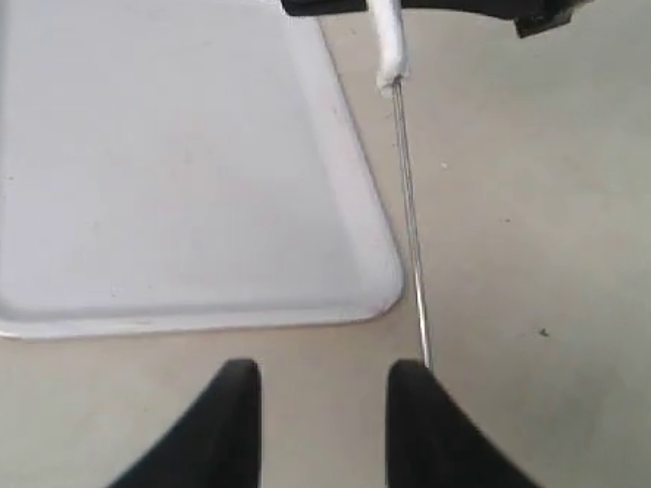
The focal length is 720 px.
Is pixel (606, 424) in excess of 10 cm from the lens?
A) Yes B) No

A)

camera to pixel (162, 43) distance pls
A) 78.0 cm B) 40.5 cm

B)

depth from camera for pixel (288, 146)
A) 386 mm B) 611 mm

A)

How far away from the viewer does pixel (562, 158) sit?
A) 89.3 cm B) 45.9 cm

B)

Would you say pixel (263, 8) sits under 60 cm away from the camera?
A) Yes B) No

A)

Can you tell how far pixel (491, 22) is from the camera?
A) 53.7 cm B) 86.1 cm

A)

